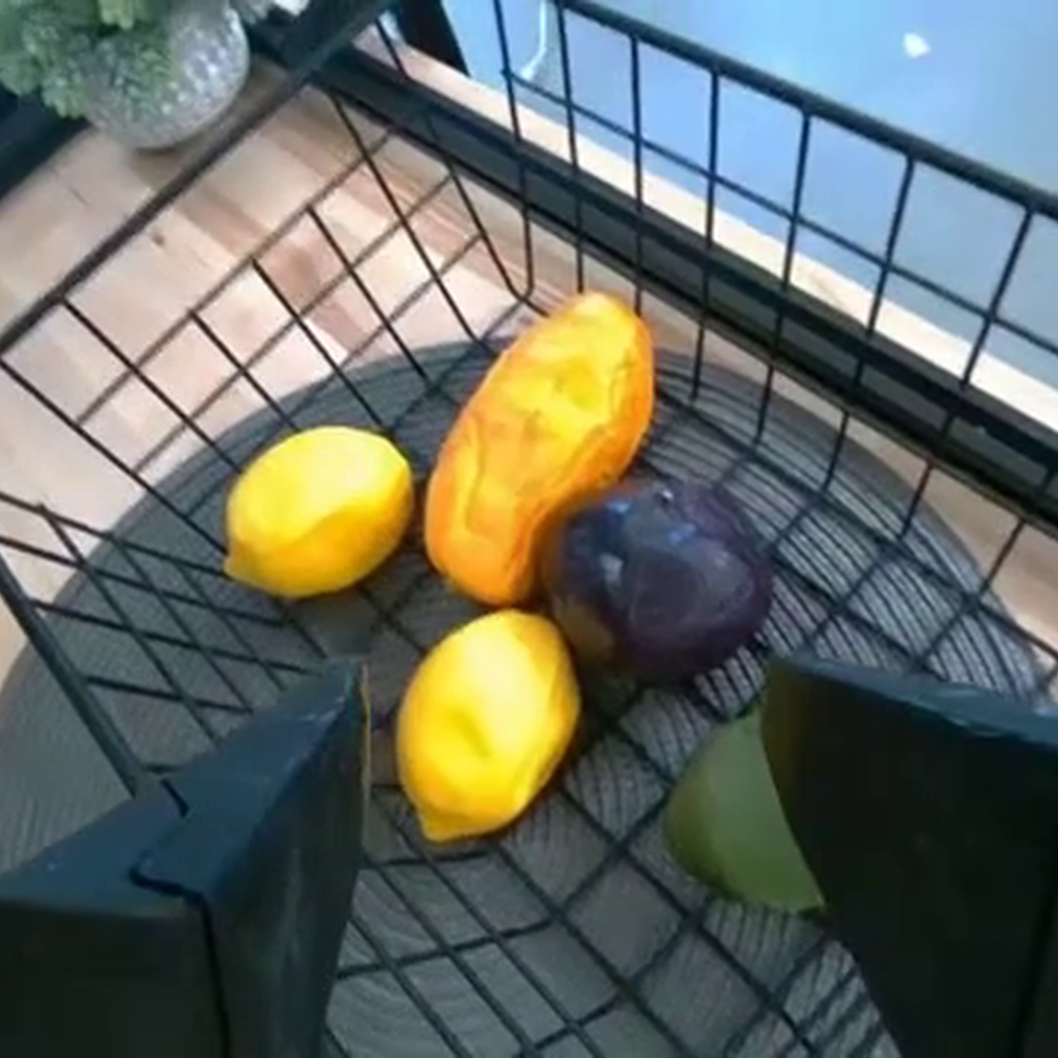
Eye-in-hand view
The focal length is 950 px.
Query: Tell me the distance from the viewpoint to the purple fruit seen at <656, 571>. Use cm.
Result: Roughly 26.1 cm from the viewpoint.
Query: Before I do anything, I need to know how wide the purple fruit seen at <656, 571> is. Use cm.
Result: Best guess: 6.0 cm.
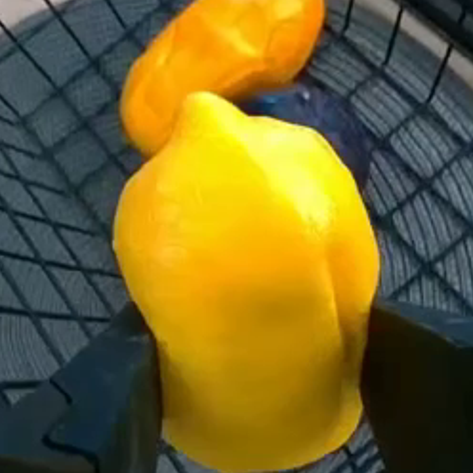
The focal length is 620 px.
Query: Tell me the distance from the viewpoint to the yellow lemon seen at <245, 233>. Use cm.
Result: Roughly 8.8 cm from the viewpoint.
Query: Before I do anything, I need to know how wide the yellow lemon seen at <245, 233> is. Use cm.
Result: Best guess: 3.9 cm.
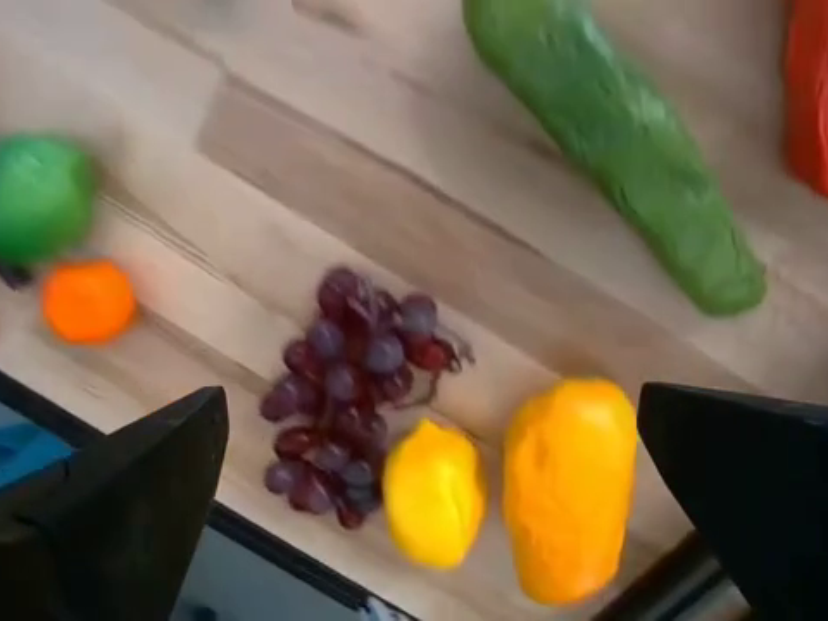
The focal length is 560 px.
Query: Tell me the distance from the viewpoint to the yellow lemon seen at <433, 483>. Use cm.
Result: Roughly 25.1 cm from the viewpoint.
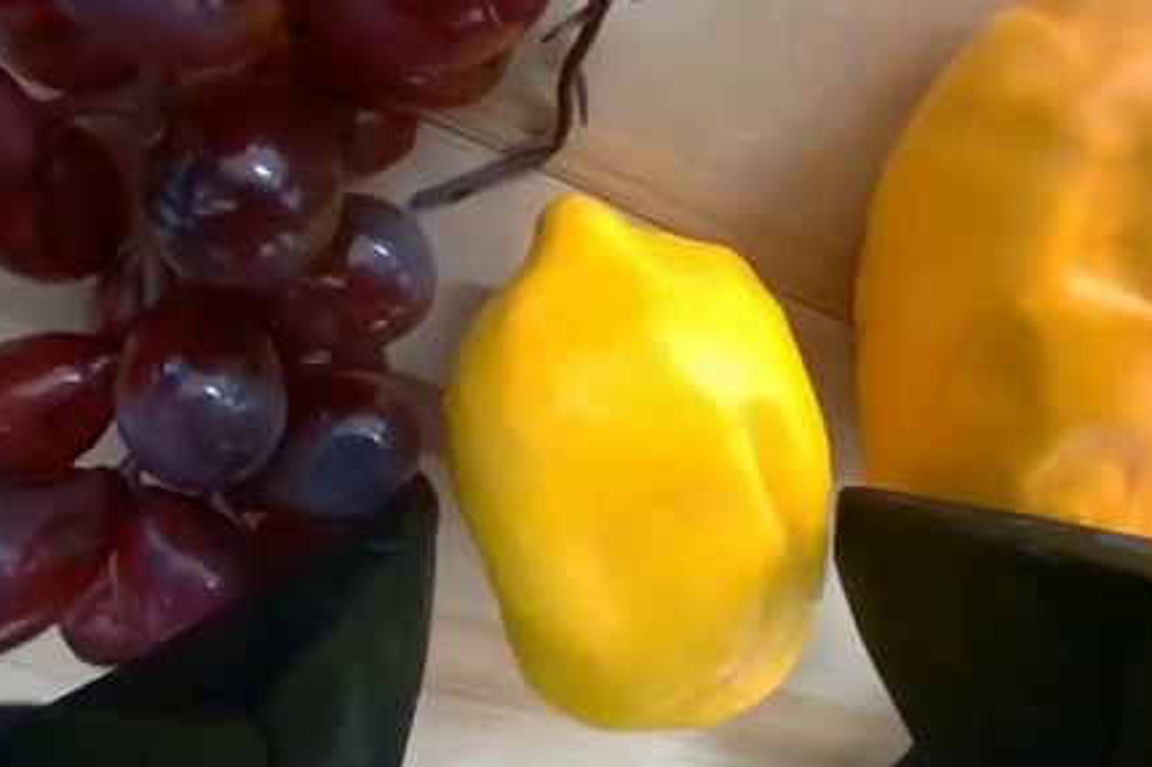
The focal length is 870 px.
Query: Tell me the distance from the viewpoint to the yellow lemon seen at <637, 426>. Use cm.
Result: Roughly 9.0 cm from the viewpoint.
